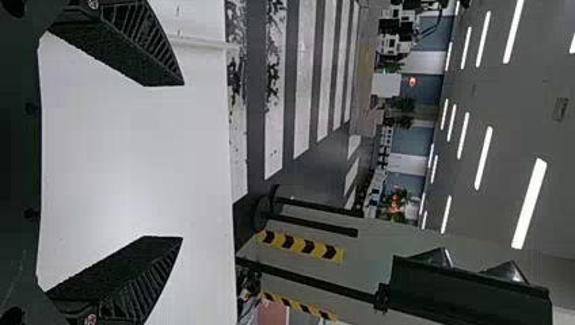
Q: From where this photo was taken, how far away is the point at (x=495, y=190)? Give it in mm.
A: Roughly 4745 mm
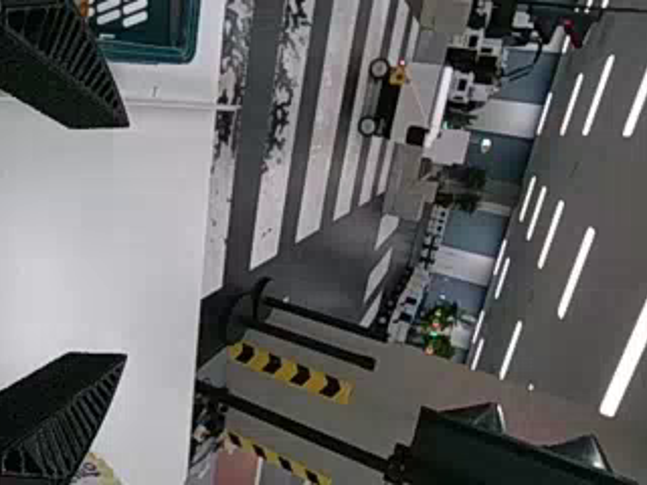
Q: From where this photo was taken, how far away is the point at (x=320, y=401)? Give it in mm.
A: Roughly 2659 mm
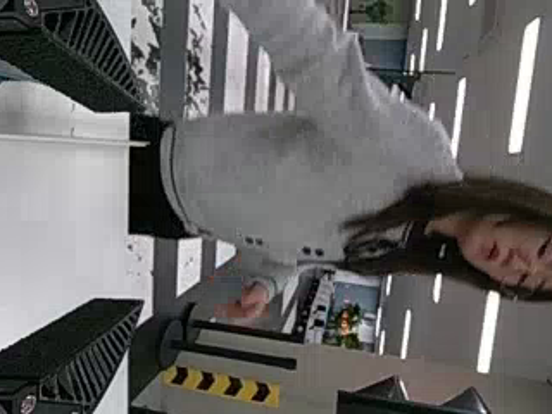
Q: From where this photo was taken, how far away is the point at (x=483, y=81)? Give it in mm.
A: Roughly 4927 mm
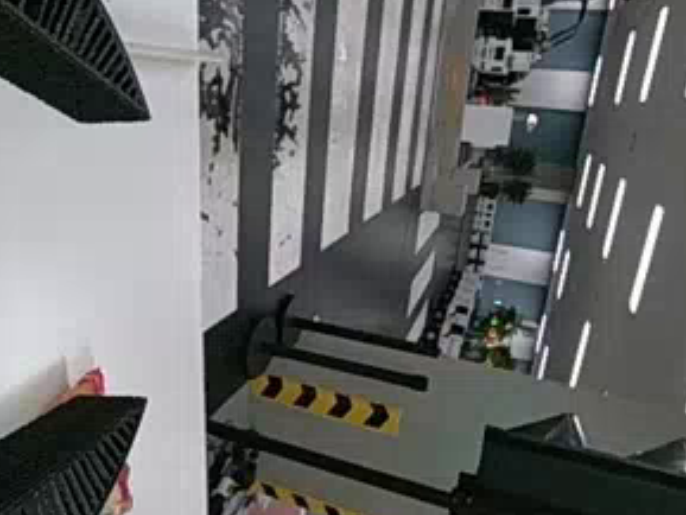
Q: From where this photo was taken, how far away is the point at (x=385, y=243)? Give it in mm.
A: Roughly 5179 mm
